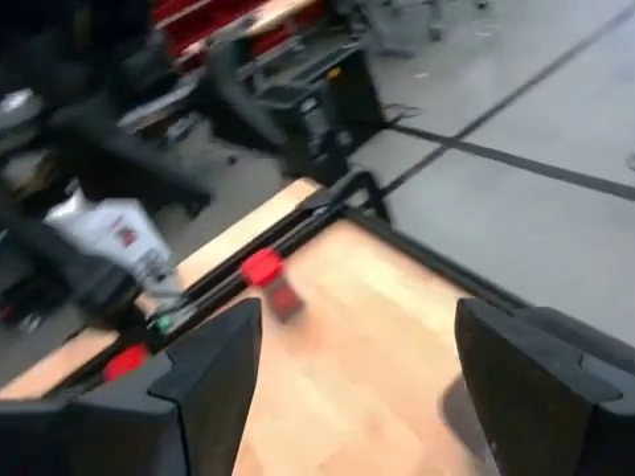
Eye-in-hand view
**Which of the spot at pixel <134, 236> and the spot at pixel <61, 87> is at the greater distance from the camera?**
The spot at pixel <134, 236>

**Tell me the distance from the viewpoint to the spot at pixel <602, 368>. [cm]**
About 6.7 centimeters

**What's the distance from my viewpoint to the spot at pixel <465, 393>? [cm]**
About 35.8 centimeters

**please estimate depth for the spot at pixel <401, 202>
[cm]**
About 211.4 centimeters

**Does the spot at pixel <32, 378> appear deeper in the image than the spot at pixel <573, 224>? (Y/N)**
N

